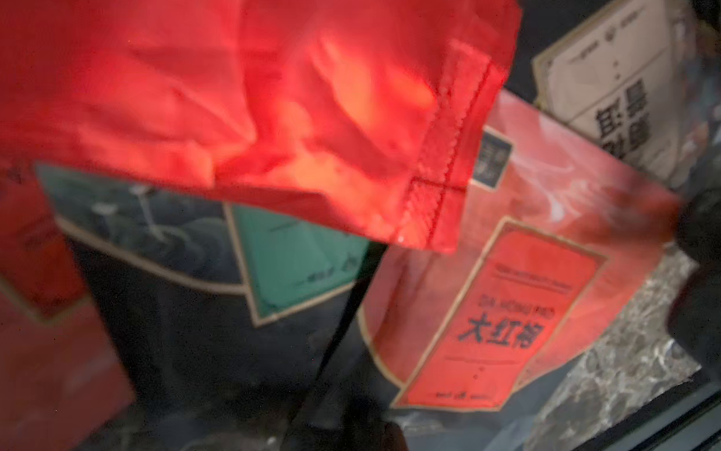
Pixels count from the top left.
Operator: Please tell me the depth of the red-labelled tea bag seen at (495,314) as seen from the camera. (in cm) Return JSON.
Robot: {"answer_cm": 8.3}
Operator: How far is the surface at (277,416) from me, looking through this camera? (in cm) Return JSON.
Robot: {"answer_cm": 8.5}
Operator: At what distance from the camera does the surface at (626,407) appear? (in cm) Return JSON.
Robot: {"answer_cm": 14.5}
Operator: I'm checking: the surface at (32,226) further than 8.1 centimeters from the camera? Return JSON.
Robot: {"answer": false}
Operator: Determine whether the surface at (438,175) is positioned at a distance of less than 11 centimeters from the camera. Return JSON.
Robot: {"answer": true}
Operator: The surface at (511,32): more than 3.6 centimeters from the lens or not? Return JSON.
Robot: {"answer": true}
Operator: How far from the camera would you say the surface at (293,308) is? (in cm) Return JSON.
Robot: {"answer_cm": 7.1}
